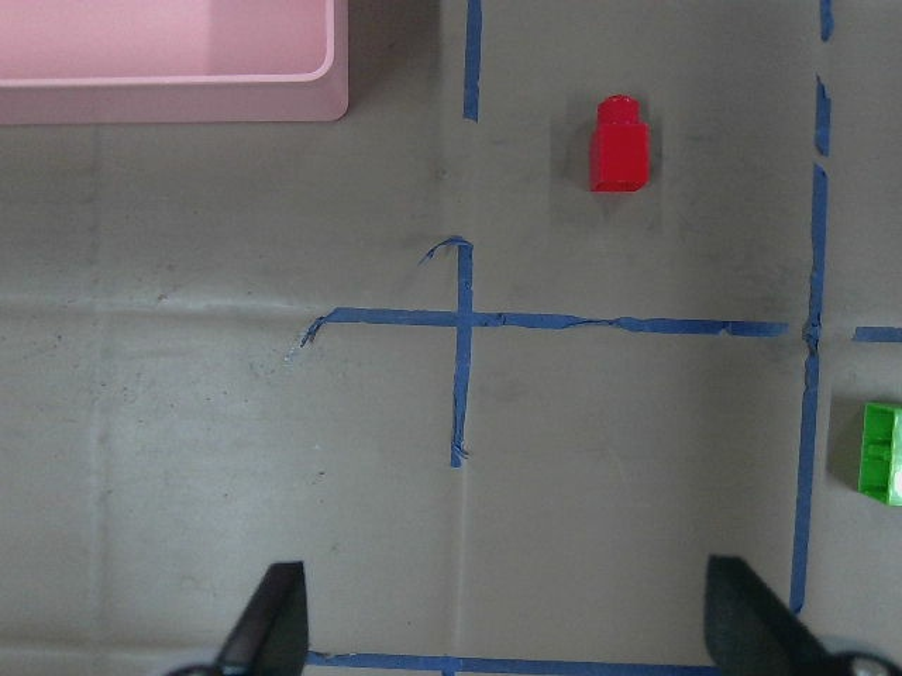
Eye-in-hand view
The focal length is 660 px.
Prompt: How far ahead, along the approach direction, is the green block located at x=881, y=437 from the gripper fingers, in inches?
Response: 11.0 in

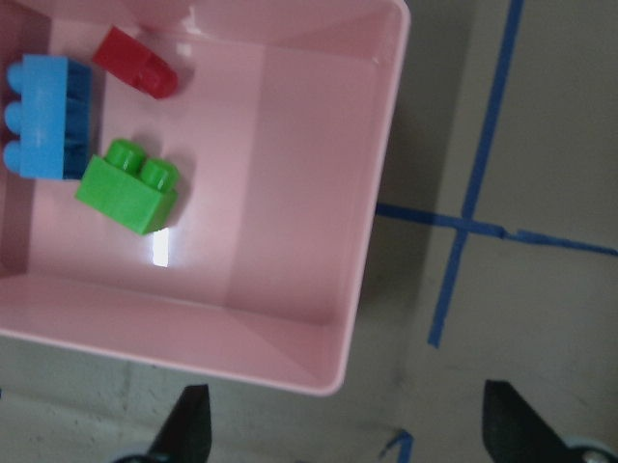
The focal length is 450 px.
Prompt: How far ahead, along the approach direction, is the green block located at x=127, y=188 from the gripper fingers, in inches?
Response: 7.5 in

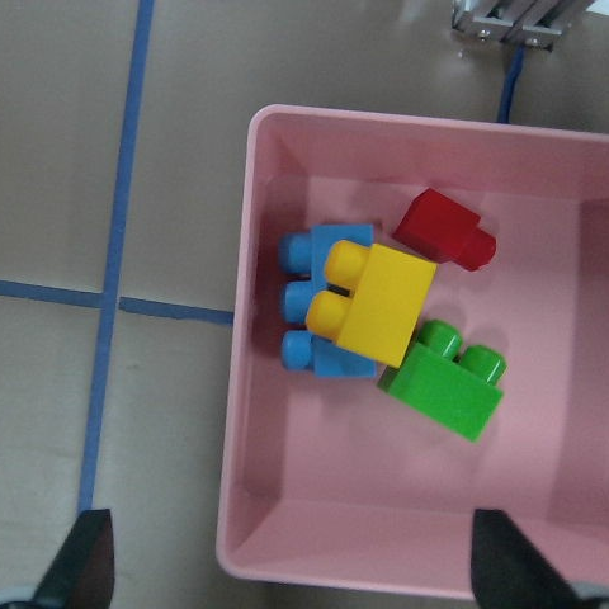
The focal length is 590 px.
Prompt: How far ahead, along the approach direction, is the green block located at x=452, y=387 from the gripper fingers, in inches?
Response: 7.8 in

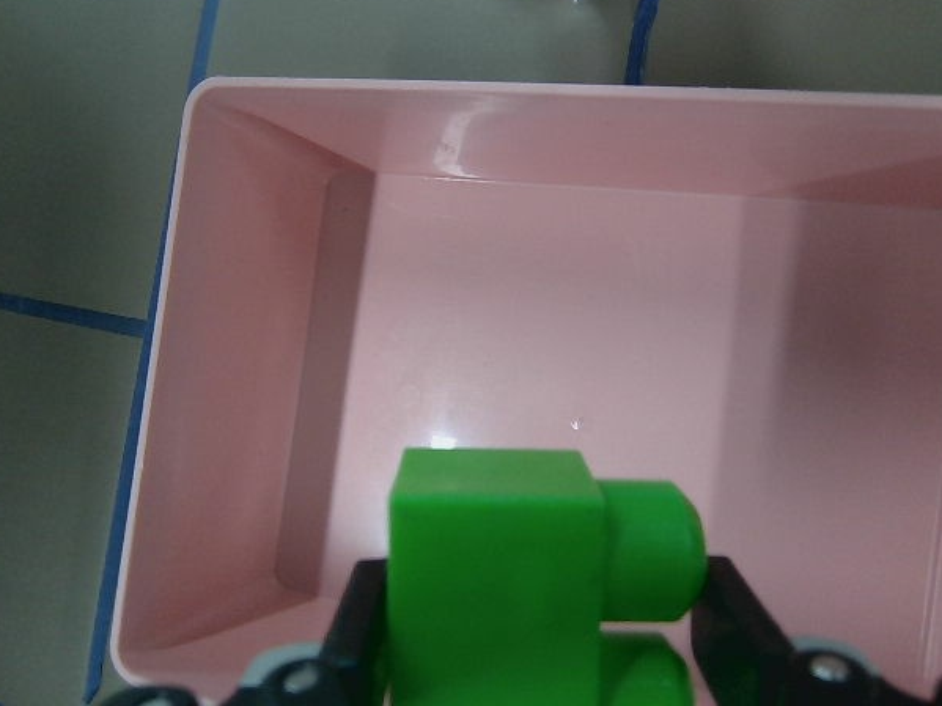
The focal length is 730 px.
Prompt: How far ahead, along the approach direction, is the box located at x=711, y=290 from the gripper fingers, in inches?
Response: 7.1 in

